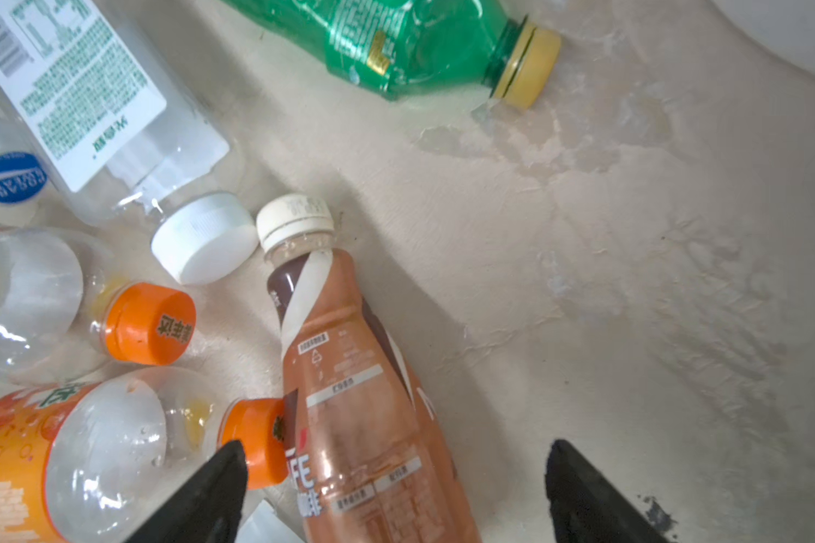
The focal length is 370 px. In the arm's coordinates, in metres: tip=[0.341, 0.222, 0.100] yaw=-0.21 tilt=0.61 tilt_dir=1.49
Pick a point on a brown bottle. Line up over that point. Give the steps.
Brown bottle: at (362, 439)
Where the gripper would land: (401, 437)
Offset right in the image ≈ -0.012 m
Offset up in the image ≈ 0.000 m
Image right, in the arm's axes = (cos(yaw), sin(yaw)) = (cos(-0.21), sin(-0.21)) = (0.978, -0.208)
Image up, in the arm's axes = (-sin(yaw), cos(yaw)) = (0.208, 0.978)
Move = offset right × image right + offset up × image up = -0.012 × (0.978, -0.208) + 0.000 × (0.208, 0.978) = (-0.012, 0.002) m
Goal = tip + move = (0.341, 0.222) + (-0.012, 0.002) = (0.329, 0.224) m
Distance to move = √((-0.012)² + 0.002²) = 0.012 m
Lined up to begin with (within 0.02 m)? 0.012 < 0.02, so yes
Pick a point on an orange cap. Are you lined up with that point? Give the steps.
Orange cap: at (257, 443)
Where the gripper would land: (401, 437)
Offset right in the image ≈ -0.054 m
Offset up in the image ≈ -0.005 m
Image right, in the arm's axes = (cos(yaw), sin(yaw)) = (cos(-0.21), sin(-0.21)) = (0.978, -0.208)
Image up, in the arm's axes = (-sin(yaw), cos(yaw)) = (0.208, 0.978)
Move = offset right × image right + offset up × image up = -0.054 × (0.978, -0.208) + (-0.005) × (0.208, 0.978) = (-0.054, 0.006) m
Goal = tip + move = (0.341, 0.222) + (-0.054, 0.006) = (0.287, 0.228) m
Distance to move = √((-0.054)² + 0.006²) = 0.054 m
Lined up (within 0.02 m)? 0.054 ≥ 0.02, so no
